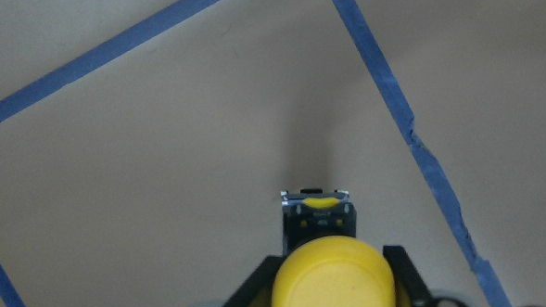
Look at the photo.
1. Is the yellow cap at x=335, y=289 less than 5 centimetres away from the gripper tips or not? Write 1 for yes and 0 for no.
1
